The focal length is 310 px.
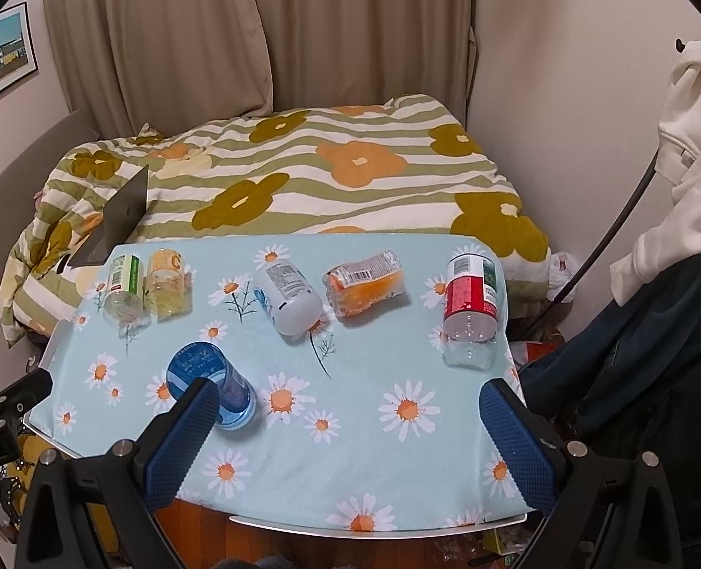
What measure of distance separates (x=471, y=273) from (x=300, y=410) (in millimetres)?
246

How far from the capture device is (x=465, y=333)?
1.040ft

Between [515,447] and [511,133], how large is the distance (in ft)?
4.14

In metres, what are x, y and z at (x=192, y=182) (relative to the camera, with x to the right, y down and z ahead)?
(-0.562, -0.368, 0.965)

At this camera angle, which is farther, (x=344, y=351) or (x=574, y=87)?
(x=574, y=87)

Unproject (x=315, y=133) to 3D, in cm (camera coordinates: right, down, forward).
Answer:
(-12.8, -55.8, 104.3)

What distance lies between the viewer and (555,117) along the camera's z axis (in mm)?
709

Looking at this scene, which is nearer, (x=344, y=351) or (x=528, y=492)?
(x=528, y=492)

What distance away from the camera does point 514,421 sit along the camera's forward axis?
80 millimetres

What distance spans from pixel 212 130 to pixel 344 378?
55.02 inches

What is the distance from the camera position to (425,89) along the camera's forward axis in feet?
4.55

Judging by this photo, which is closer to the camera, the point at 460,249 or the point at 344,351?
the point at 344,351

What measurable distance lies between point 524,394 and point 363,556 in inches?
27.70

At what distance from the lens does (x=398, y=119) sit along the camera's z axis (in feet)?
3.93

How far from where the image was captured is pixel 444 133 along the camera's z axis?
1.06 m

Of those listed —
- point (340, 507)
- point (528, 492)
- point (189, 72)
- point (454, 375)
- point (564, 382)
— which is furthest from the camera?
point (189, 72)

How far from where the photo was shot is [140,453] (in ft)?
0.20

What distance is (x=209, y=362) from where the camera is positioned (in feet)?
0.86

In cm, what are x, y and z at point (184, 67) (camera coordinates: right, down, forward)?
(-82.8, -110.0, 110.6)

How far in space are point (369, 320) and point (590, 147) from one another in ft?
2.56

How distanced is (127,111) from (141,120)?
0.12 m

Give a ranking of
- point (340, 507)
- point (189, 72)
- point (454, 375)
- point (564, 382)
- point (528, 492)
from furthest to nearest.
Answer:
1. point (189, 72)
2. point (564, 382)
3. point (454, 375)
4. point (340, 507)
5. point (528, 492)

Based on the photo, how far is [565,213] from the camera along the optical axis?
75.9cm
